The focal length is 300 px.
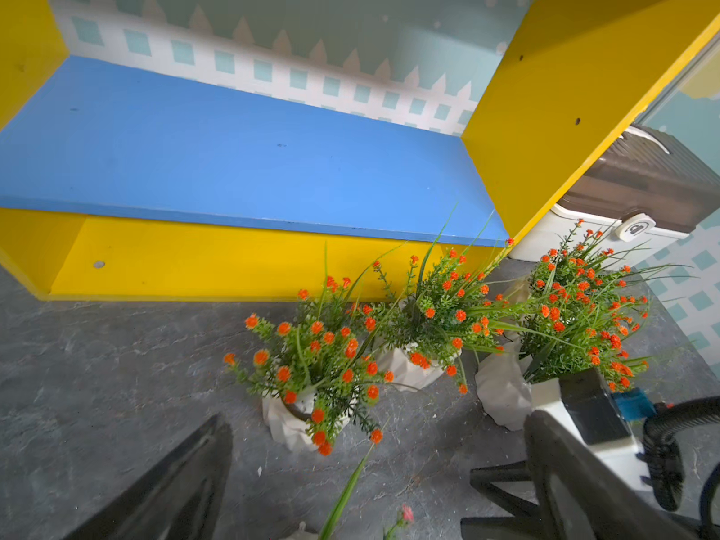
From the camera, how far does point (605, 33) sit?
25.1 cm

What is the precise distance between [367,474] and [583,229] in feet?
1.560

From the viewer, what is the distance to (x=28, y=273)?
0.979 feet

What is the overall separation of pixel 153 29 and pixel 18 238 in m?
0.364

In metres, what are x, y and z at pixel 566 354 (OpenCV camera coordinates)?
(0.196, 0.075, 0.278)

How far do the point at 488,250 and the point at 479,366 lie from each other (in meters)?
0.149

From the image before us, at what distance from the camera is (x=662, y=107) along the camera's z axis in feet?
2.136

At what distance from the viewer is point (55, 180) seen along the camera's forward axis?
24.5 centimetres

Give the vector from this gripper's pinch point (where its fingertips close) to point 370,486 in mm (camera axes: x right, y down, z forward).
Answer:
(6, 156, 213)

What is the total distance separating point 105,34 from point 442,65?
546 mm

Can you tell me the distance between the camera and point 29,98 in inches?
11.15

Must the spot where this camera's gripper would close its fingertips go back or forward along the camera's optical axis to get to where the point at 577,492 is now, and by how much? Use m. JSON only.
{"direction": "back", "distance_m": 0.030}

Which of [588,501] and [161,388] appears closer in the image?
[588,501]

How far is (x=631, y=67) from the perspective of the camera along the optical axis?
0.231 m

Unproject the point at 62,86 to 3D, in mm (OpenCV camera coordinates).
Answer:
(-287, -167, 304)

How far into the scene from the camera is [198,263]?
0.383 m

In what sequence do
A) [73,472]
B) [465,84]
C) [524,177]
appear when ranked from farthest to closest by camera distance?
1. [465,84]
2. [524,177]
3. [73,472]

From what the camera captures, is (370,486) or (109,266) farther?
(109,266)

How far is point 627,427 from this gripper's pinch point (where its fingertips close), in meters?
0.170

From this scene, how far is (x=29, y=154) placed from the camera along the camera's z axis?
0.253 m

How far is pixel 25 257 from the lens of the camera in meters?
0.293

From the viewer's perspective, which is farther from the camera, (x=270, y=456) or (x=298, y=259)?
(x=298, y=259)

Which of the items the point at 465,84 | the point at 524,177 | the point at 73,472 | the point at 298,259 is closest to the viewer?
the point at 73,472

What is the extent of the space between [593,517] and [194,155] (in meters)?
0.349

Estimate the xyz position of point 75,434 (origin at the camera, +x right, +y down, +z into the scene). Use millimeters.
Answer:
(-246, 133, 280)

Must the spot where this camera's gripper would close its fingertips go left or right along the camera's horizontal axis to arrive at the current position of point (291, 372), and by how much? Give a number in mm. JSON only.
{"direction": "left", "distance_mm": 50}

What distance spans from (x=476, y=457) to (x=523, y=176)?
0.310 m
